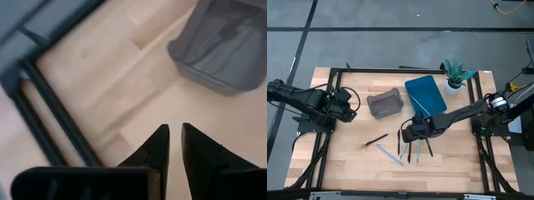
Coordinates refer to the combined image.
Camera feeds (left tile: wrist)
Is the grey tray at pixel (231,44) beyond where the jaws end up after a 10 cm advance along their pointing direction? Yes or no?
yes
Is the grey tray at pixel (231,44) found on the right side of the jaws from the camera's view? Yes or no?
yes
